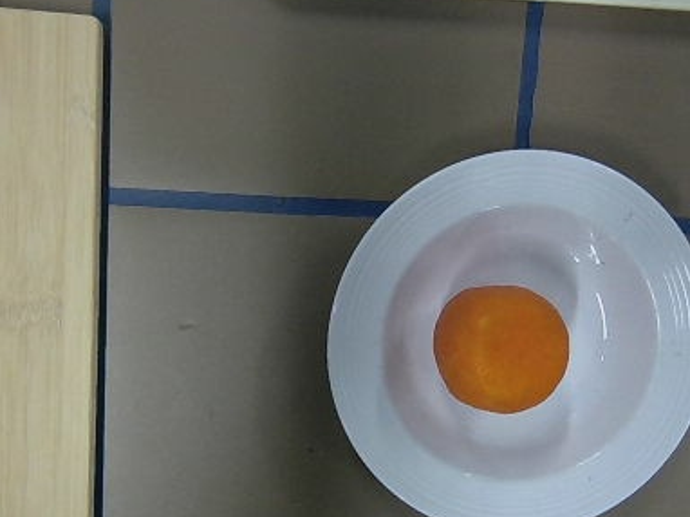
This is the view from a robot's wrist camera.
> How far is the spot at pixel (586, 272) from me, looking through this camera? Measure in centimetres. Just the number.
49.6
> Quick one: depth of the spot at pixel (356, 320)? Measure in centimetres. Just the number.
46.6
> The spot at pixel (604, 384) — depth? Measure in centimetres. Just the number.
50.3
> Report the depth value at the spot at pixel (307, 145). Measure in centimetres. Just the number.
48.6
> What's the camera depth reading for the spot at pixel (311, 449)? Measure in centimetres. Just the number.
50.1
